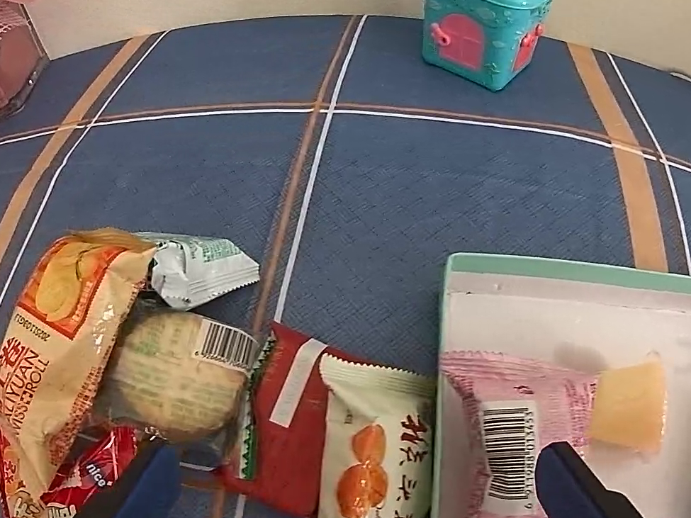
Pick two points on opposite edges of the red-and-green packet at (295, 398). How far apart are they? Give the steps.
Real size ≈ 6.9 cm
Edge pixels: (265, 503), (314, 338)
Apparent size = sqrt((314 - 265)^2 + (503 - 338)^2) = 172 px
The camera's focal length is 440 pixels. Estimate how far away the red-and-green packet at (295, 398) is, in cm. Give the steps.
Depth = focal length * real size / apparent size = 440 * 6.9 / 172 = 17.7 cm
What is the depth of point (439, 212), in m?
0.225
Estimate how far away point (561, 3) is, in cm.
28.0
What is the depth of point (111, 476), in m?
0.147
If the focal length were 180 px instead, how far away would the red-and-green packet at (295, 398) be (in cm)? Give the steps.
Depth = focal length * real size / apparent size = 180 * 6.9 / 172 = 7.2 cm
